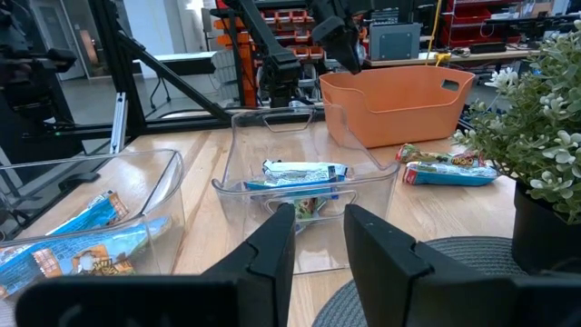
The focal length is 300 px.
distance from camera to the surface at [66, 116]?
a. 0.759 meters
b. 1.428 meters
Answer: a
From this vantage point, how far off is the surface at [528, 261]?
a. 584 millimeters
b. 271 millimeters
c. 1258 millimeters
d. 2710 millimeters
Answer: b
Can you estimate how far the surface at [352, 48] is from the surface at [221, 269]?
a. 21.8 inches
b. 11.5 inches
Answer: a
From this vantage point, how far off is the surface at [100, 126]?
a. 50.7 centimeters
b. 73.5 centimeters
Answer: b
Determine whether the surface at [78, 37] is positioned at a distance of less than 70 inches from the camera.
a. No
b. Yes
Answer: a
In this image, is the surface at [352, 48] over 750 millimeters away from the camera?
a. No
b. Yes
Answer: a
